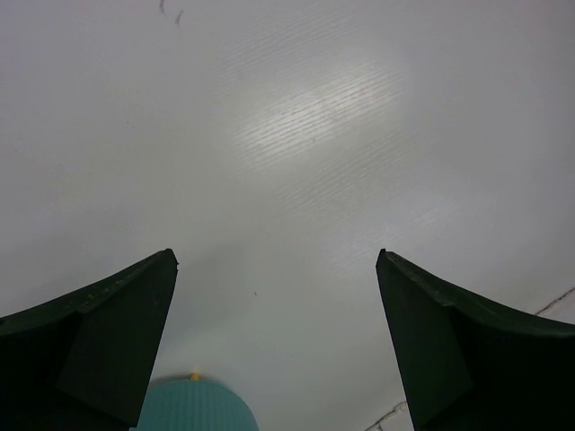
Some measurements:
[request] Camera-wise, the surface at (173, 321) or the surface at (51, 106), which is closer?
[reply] The surface at (51, 106).
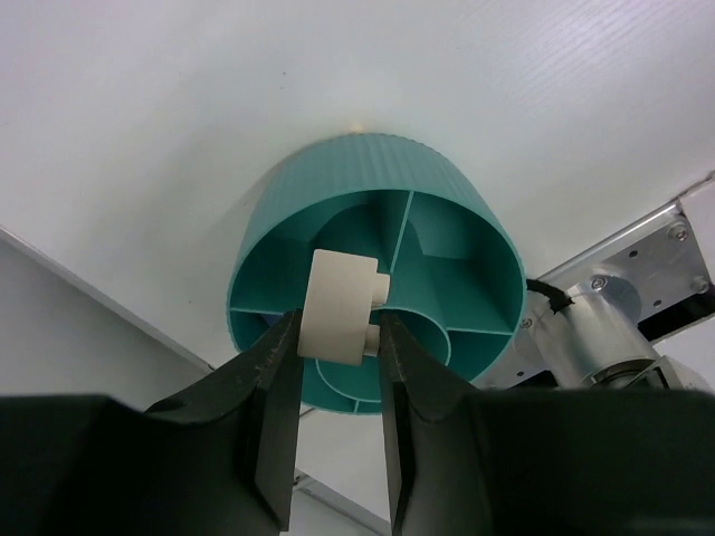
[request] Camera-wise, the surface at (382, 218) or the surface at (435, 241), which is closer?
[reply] The surface at (382, 218).
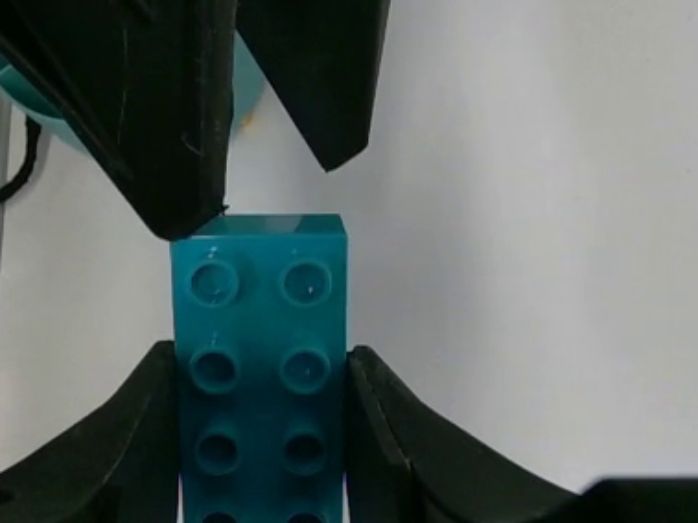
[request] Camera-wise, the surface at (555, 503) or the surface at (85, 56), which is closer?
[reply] The surface at (555, 503).
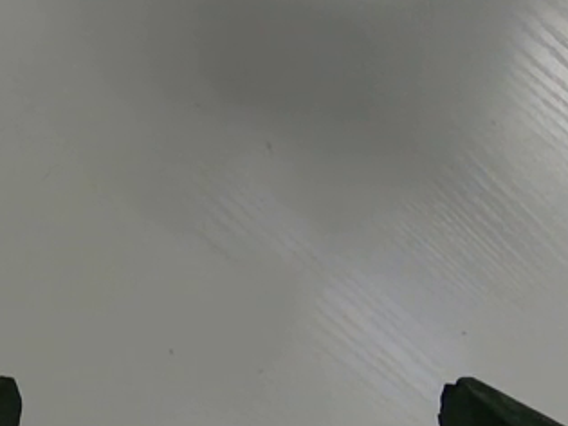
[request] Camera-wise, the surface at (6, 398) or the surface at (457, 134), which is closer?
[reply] The surface at (6, 398).
